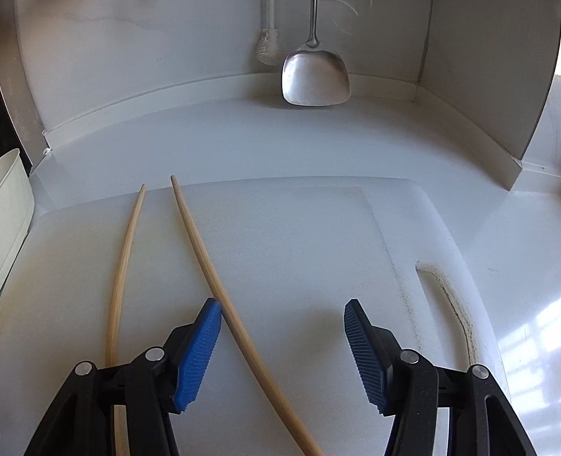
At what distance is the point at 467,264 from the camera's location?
155mm

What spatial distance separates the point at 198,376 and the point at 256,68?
0.421 m

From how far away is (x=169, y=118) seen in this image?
0.340m

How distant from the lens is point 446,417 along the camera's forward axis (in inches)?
3.19

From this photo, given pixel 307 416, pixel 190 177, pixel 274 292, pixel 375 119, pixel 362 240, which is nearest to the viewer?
pixel 307 416

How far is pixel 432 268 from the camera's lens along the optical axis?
14.4cm

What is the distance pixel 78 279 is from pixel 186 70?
1.171 feet

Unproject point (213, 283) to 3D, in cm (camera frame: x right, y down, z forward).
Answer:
(-3.8, 3.1, 13.7)

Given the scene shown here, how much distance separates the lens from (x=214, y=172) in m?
0.226

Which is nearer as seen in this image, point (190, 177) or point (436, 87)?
point (190, 177)

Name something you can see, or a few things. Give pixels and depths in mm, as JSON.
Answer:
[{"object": "white brush", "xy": [269, 47], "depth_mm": 320}, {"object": "metal spatula", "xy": [315, 72], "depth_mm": 296}]

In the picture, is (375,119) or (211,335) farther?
(375,119)

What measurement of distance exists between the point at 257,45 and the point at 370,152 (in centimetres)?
25.8

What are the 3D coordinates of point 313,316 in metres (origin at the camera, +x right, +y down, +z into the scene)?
(0.017, 0.045, 0.126)

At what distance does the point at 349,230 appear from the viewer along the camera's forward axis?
165 millimetres

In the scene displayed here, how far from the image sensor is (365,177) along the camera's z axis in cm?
20.8

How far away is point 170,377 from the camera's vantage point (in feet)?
0.216

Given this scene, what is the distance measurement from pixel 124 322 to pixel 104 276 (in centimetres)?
4.3
